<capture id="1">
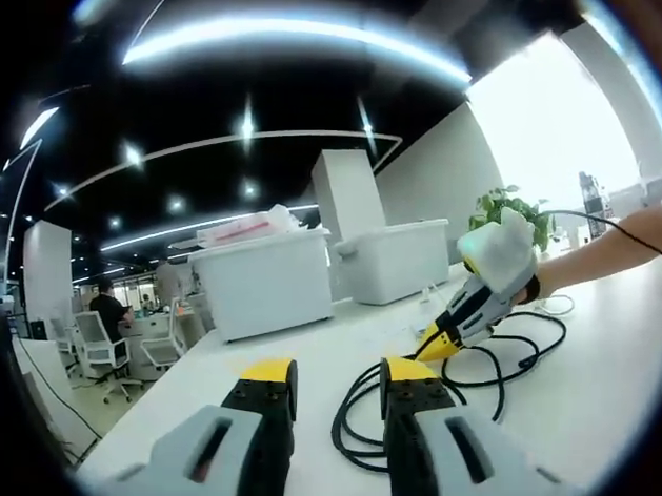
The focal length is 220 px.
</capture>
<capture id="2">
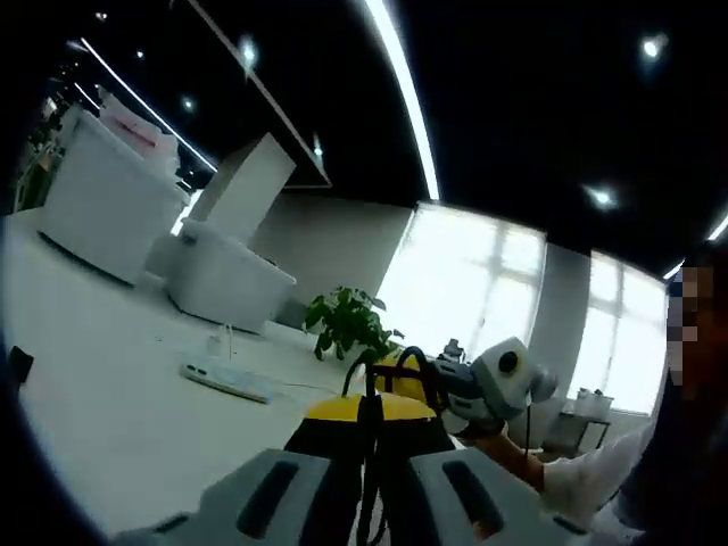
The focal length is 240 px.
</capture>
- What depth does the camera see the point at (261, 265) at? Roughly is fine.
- 67 centimetres.
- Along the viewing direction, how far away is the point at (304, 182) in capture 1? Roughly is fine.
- 454 centimetres.
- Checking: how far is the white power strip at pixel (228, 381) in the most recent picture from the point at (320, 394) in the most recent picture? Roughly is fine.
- 24 centimetres.
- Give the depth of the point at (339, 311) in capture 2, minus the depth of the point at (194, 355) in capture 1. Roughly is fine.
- 50 centimetres.
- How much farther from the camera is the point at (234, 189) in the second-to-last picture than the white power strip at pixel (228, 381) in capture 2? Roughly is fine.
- 376 centimetres.
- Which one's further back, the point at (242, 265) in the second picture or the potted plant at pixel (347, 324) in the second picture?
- The potted plant at pixel (347, 324) in the second picture.
